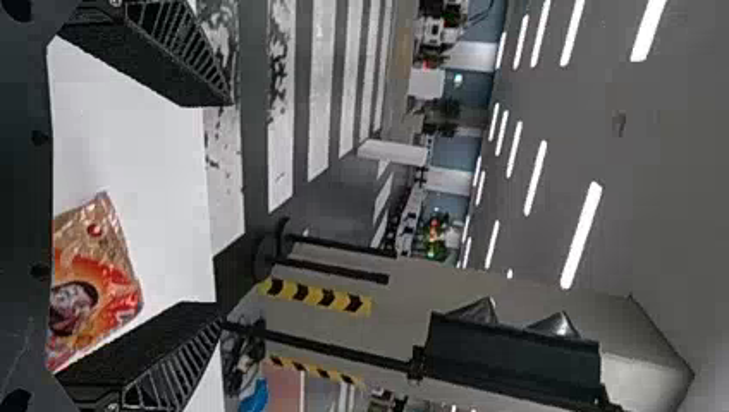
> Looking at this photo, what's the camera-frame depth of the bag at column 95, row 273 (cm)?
Approx. 34.3 centimetres
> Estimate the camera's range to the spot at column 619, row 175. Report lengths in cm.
Approx. 332.2 centimetres
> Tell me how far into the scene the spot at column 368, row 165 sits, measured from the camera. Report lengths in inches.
Approx. 232.8 inches
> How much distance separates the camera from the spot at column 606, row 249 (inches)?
Approx. 131.9 inches
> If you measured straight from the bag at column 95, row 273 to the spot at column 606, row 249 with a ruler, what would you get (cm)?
Approx. 388.5 centimetres
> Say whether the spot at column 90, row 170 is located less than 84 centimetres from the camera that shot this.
Yes
